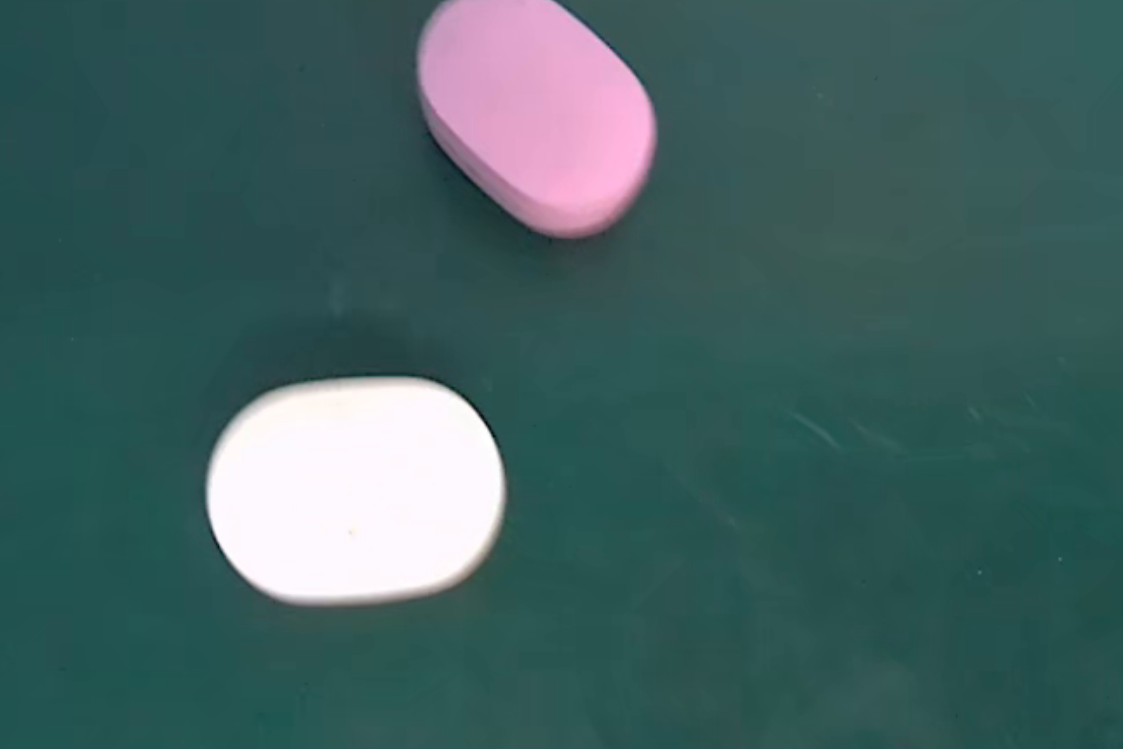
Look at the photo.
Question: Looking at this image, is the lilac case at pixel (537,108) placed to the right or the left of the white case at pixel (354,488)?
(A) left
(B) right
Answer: B

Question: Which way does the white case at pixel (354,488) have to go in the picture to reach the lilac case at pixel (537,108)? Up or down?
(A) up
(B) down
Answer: A

